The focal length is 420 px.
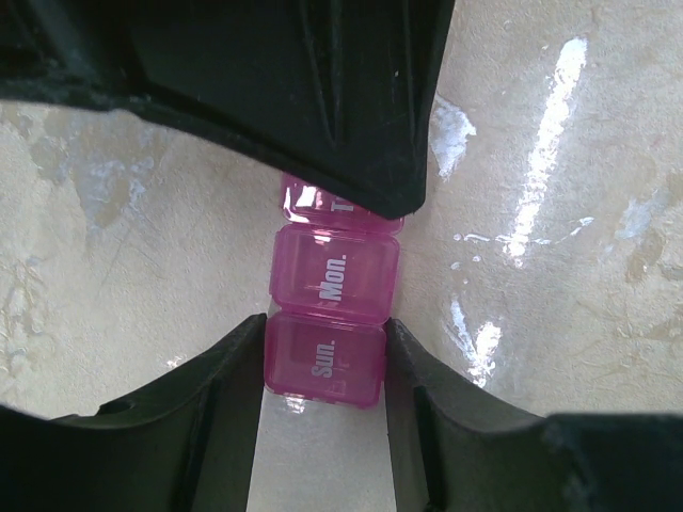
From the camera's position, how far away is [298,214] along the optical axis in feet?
0.438

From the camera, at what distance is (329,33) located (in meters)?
0.073

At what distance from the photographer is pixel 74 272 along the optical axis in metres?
0.168

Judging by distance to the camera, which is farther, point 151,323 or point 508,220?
point 151,323

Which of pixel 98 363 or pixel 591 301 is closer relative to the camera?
pixel 591 301

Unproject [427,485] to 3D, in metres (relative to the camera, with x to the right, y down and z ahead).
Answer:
(0.013, 0.037, 0.068)

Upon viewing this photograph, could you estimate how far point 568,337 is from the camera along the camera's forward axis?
0.474ft

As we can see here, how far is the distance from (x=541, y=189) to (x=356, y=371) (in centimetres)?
8.7

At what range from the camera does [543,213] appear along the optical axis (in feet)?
0.466

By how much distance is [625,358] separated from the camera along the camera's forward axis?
0.467ft

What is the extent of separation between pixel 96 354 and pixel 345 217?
0.122m

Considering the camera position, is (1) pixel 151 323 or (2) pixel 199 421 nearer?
(2) pixel 199 421

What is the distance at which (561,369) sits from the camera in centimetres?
14.6

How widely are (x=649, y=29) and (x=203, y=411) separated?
17.1 cm

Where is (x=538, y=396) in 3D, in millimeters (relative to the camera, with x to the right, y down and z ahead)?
(68, 49, 147)

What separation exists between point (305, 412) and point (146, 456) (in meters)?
0.107

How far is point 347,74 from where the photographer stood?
8.1cm

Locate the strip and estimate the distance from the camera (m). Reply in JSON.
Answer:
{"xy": [334, 267], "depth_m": 0.130}
